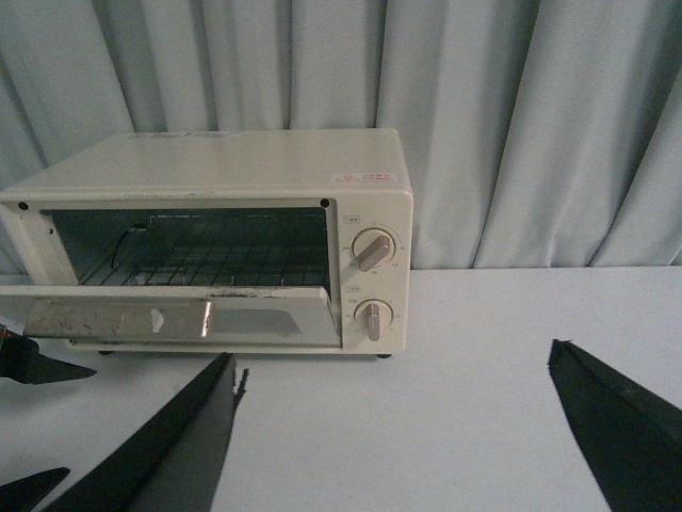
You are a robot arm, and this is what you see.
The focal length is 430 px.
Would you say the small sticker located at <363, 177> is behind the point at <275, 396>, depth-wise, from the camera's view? no
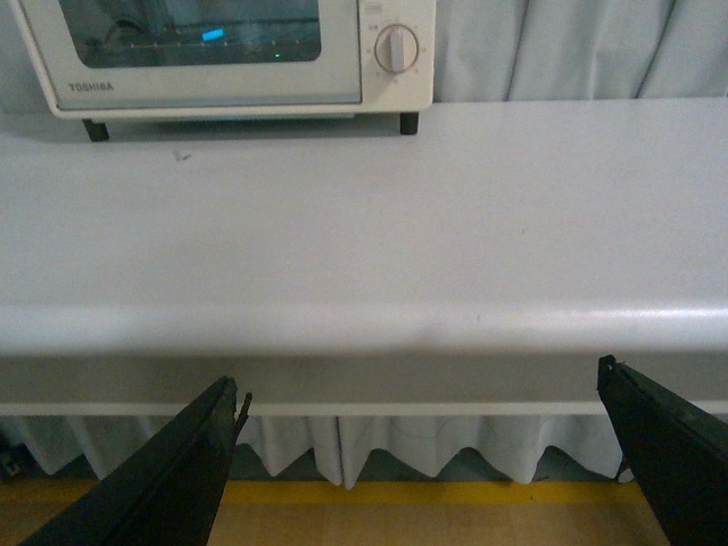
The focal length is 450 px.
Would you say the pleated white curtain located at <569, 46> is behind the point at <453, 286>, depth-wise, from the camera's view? yes
